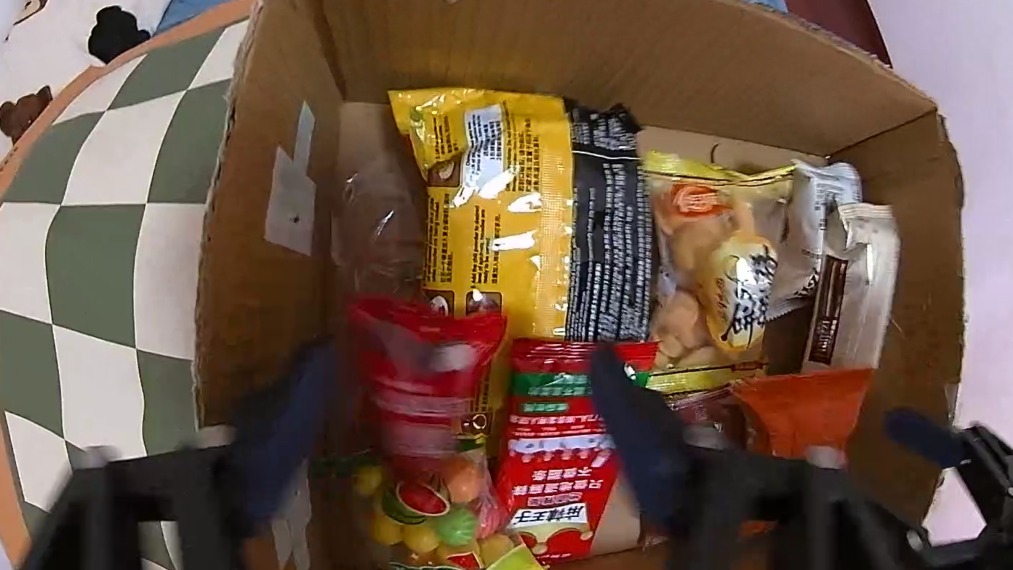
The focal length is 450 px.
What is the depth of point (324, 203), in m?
0.184
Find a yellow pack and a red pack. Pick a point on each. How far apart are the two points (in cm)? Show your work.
Yellow pack: pixel (493, 156), depth ≈ 16.1 cm
Red pack: pixel (558, 460), depth ≈ 16.0 cm
Difference in the image plane ≈ 12.4 cm
Depth difference = 16.1 - 16.0 = 0.1 cm
Distance = √(difference in the image plane² + depth difference²) = √(12.4² + 0.1²) = 12.4 cm
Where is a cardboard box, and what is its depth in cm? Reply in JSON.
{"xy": [348, 25], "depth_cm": 14.1}
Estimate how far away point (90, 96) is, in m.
0.233
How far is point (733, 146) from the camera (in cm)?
21.9
